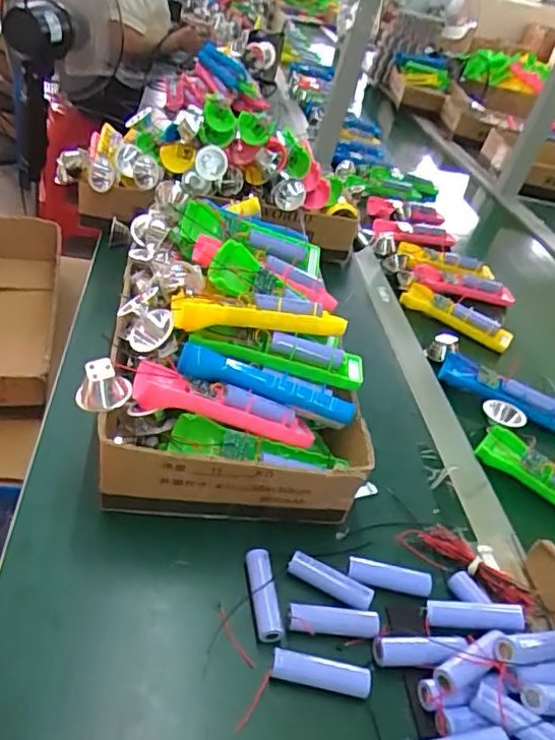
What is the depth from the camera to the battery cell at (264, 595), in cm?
42.4
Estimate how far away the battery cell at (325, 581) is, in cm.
44.1
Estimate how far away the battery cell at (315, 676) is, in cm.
38.6
